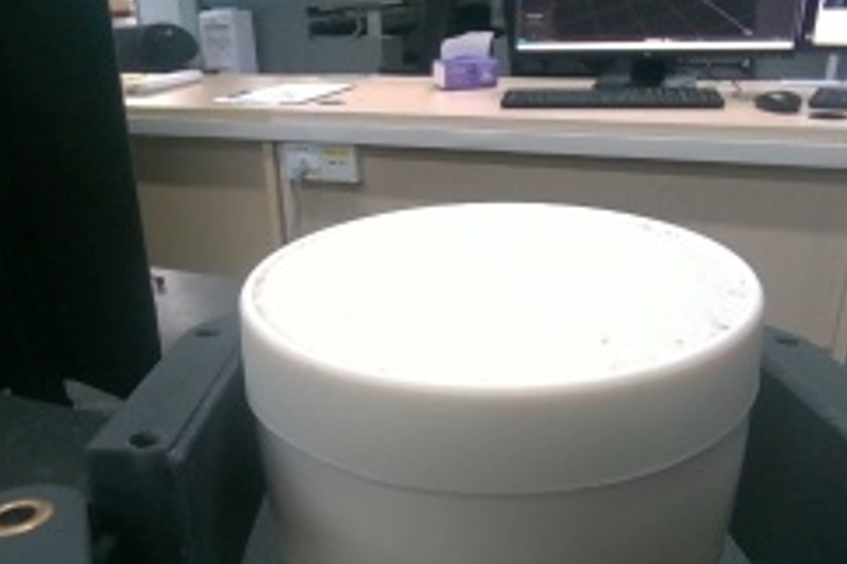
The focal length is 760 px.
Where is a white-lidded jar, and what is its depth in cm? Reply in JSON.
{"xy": [498, 453], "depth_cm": 6.0}
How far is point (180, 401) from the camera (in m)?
0.077
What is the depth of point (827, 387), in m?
0.080
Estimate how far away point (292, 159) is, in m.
1.726
